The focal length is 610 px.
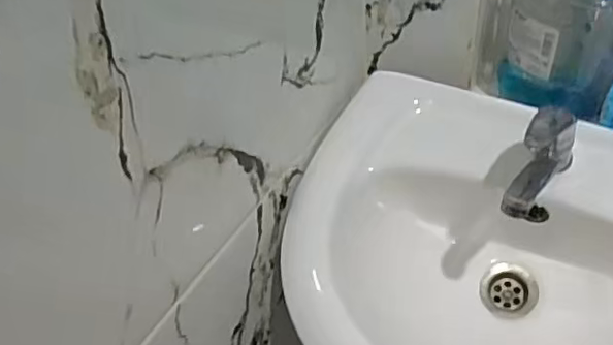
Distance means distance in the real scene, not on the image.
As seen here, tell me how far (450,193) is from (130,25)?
0.374 meters

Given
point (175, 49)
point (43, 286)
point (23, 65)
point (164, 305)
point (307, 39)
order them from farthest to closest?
point (307, 39), point (164, 305), point (175, 49), point (43, 286), point (23, 65)

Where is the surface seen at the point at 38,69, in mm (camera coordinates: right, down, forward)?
(-123, -47, 323)

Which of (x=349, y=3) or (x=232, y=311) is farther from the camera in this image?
(x=349, y=3)

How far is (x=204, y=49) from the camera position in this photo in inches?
16.79

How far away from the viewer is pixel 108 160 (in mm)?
376

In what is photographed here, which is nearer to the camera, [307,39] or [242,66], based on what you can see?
[242,66]

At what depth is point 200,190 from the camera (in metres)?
0.461

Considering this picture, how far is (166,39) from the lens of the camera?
39.2 centimetres

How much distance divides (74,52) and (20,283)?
0.124 m

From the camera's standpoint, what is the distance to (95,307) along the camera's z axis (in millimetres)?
399

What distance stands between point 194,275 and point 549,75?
377mm

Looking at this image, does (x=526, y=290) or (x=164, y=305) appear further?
(x=526, y=290)

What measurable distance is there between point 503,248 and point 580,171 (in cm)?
12.3

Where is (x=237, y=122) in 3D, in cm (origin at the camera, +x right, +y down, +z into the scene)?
(-4.8, -3.6, 48.2)

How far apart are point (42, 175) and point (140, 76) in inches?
3.10

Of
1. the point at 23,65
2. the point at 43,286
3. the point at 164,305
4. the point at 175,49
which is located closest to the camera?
the point at 23,65

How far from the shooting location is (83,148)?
35.9cm

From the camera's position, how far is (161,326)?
461mm

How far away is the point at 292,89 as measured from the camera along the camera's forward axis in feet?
1.793

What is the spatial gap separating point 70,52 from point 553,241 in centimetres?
47.6

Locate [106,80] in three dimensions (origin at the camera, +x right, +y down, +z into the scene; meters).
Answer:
(-0.104, -0.048, 0.359)

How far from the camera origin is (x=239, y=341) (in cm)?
57.5
